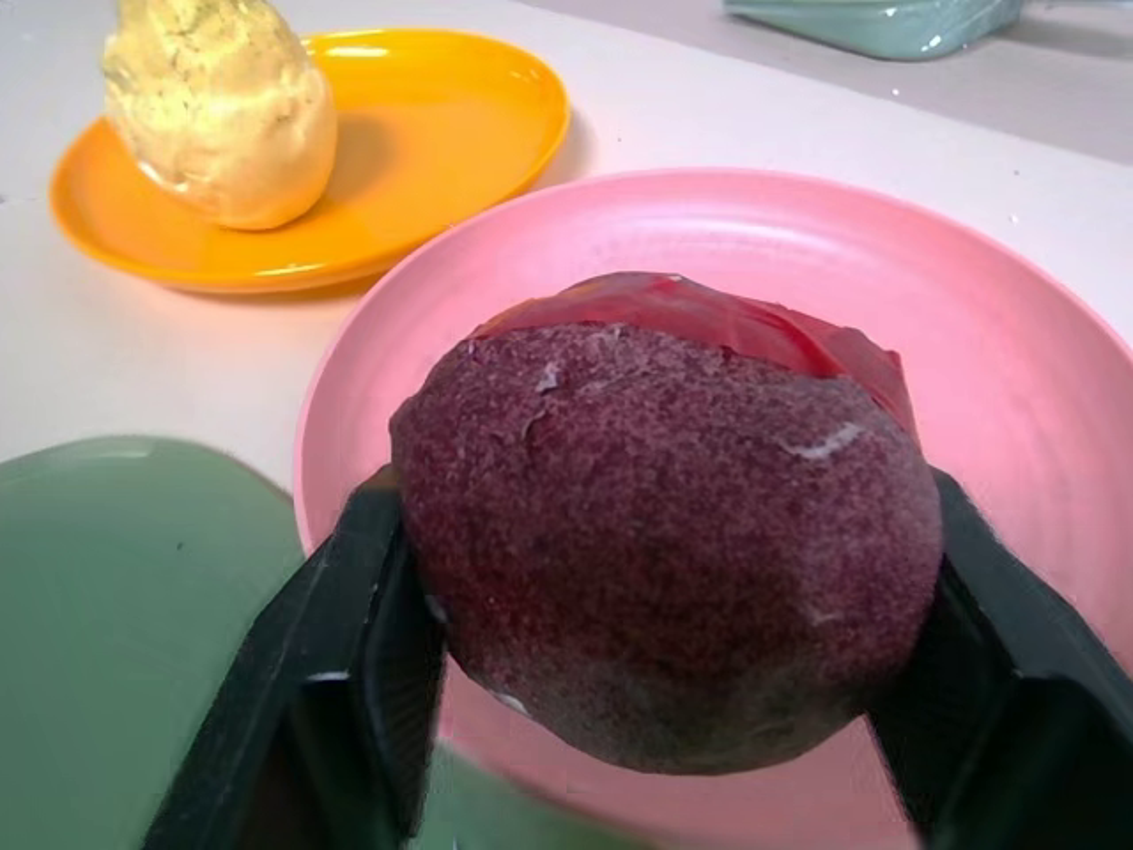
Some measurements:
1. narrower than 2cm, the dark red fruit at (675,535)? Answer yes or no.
no
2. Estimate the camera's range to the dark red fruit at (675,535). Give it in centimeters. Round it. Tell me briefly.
The depth of the dark red fruit at (675,535) is 6cm.
